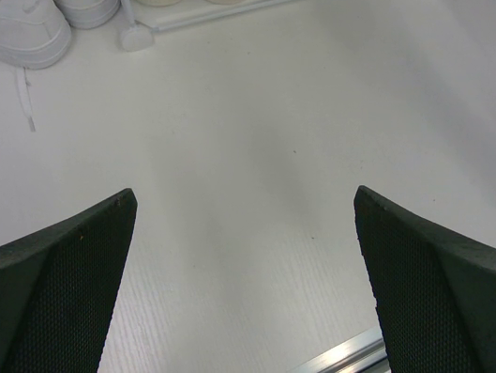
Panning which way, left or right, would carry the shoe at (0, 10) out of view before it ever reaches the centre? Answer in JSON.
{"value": "right"}

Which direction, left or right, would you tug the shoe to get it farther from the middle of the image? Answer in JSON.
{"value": "left"}

